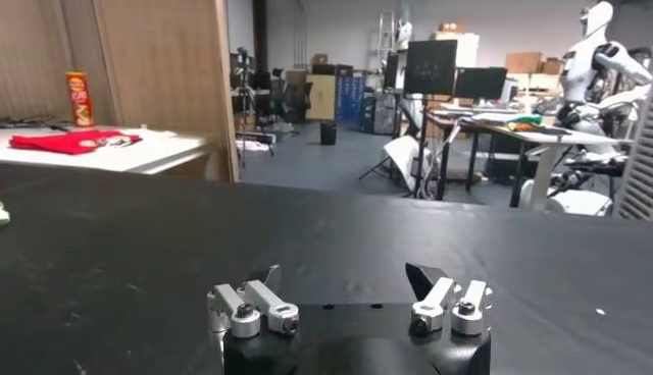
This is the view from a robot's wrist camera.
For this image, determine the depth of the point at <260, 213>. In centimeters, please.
53.5 centimeters
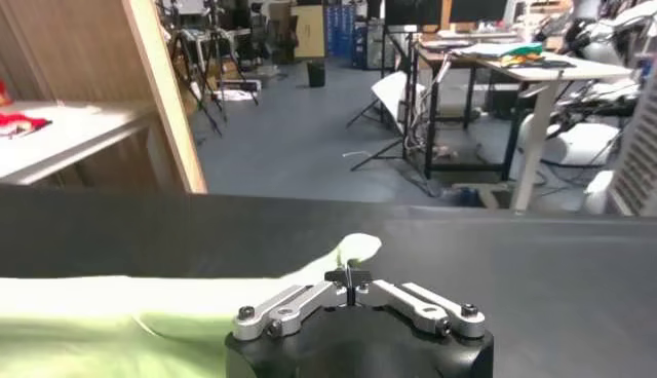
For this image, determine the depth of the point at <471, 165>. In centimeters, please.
222.5 centimeters
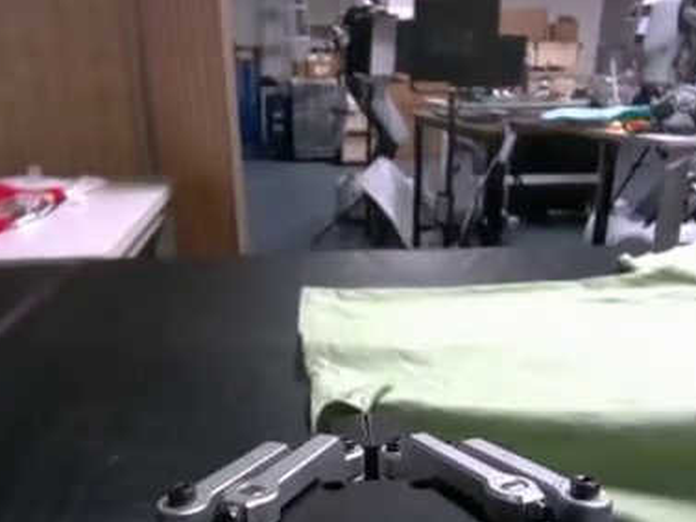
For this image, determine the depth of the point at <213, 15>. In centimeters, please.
98.8 centimeters
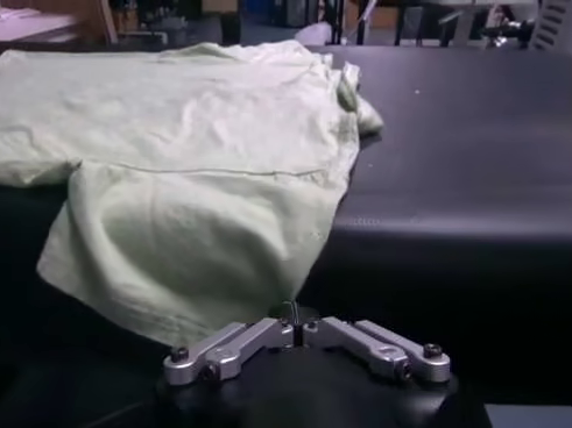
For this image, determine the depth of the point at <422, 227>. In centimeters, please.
23.9 centimeters
